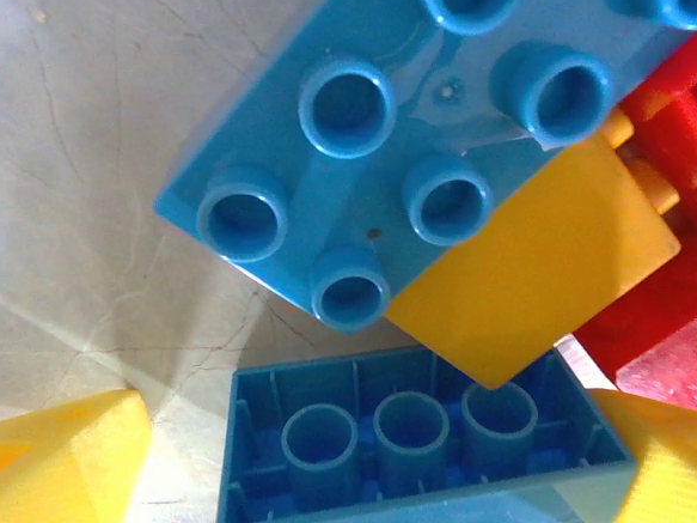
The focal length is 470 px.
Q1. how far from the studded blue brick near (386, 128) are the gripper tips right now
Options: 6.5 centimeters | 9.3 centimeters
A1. 6.5 centimeters

